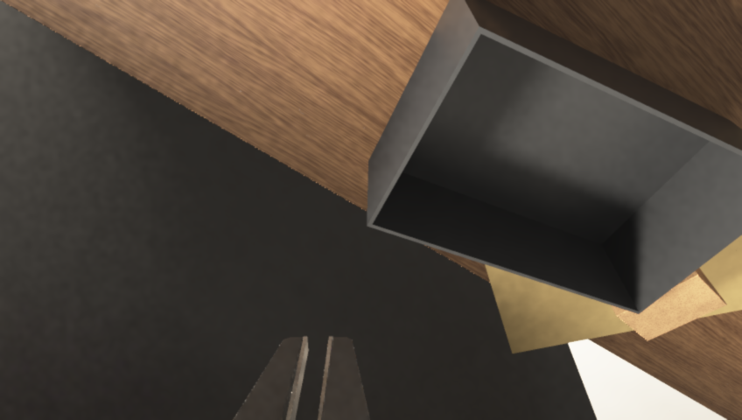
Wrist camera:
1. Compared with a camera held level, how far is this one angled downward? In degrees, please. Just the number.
51
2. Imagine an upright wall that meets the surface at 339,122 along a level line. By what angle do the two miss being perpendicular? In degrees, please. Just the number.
0
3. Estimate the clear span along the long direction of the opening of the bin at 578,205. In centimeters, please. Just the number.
32.5
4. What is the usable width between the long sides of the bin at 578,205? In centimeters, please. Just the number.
19.2
